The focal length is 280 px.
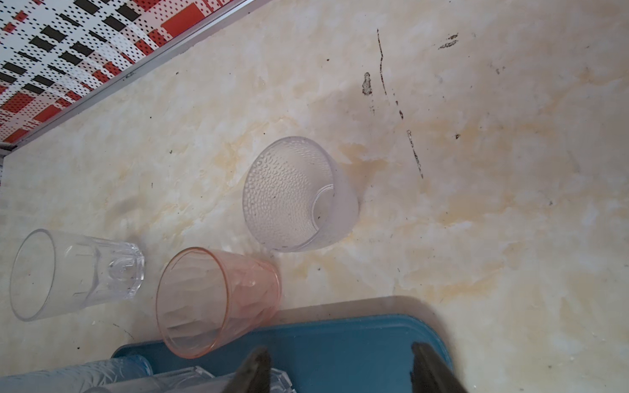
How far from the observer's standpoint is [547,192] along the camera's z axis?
0.621ft

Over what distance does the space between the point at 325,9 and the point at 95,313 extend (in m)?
0.457

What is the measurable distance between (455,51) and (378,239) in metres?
0.164

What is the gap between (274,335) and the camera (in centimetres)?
26.1

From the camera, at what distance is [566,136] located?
7.51 inches

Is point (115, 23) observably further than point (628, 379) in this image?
Yes

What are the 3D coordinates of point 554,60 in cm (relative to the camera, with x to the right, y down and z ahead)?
(18.1, -9.6, 20.4)

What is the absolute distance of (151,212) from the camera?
382 mm

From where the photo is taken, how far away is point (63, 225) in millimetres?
472

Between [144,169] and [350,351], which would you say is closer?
[350,351]

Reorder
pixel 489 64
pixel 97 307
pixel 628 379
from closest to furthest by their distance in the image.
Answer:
pixel 628 379, pixel 489 64, pixel 97 307

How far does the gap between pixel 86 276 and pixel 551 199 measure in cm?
42.5

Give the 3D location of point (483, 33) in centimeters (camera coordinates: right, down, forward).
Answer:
(14.2, -12.7, 23.3)

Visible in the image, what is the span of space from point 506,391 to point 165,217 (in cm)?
37.9

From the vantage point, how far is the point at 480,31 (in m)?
0.234

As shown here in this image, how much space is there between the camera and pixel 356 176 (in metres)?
0.260

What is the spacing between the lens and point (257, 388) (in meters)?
0.084

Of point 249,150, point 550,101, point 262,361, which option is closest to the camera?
point 262,361

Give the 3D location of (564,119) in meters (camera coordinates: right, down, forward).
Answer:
(0.182, -0.052, 0.193)

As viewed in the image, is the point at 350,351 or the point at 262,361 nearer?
the point at 262,361

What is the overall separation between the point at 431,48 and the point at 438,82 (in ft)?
0.107

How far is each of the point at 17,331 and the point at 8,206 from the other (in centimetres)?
22.3

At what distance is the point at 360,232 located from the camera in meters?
0.248
